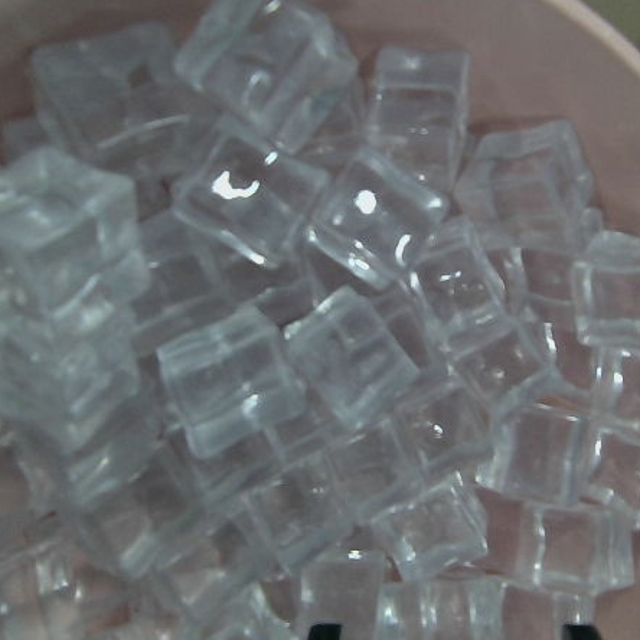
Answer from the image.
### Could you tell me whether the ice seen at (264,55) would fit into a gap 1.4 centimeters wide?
no

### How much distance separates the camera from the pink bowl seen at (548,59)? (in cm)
Its depth is about 14.1 centimeters.

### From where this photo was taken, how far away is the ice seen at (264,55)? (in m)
Somewhere near 0.123 meters.

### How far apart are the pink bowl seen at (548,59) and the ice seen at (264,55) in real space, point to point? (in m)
About 0.060 meters, straight-line.

